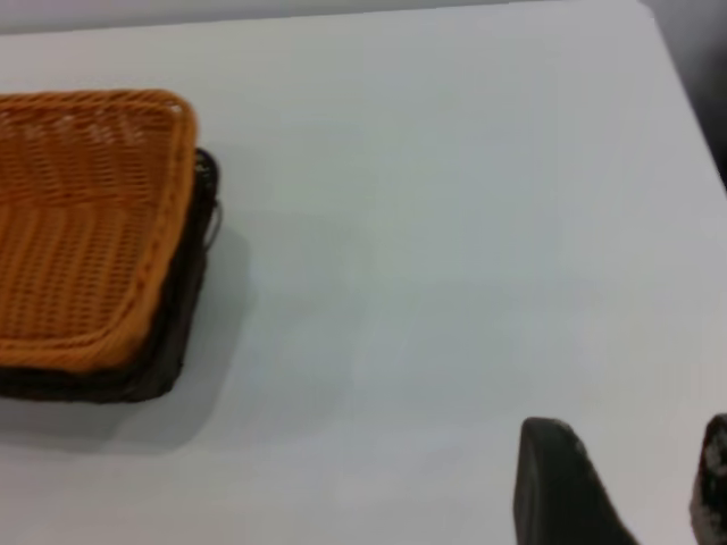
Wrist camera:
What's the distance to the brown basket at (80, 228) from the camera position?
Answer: 54 centimeters.
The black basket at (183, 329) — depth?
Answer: 46 centimeters.
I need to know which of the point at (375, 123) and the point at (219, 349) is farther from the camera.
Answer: The point at (375, 123).
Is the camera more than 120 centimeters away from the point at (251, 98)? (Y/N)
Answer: N.
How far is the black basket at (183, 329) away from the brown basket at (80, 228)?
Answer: 15 centimeters.
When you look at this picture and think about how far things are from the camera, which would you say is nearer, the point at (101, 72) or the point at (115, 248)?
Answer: The point at (115, 248).
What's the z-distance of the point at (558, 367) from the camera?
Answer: 51 centimeters.
